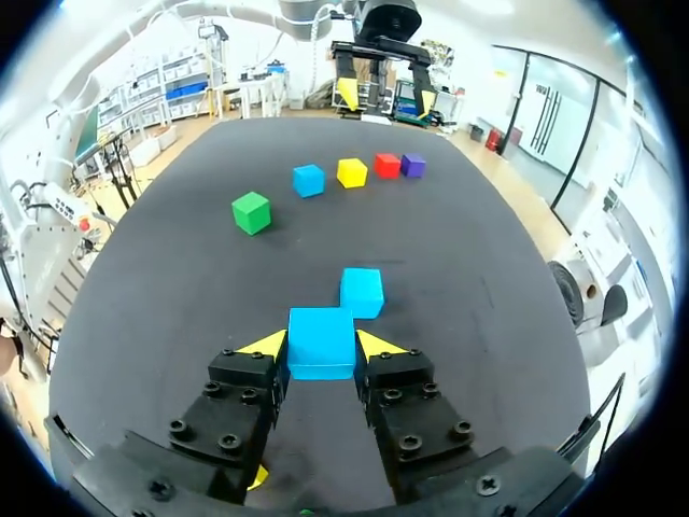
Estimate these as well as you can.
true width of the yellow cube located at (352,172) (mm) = 41
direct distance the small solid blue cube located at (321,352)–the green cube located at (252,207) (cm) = 17.4
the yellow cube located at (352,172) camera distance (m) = 0.295
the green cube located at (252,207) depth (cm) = 22.0
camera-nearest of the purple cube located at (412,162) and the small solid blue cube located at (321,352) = small solid blue cube
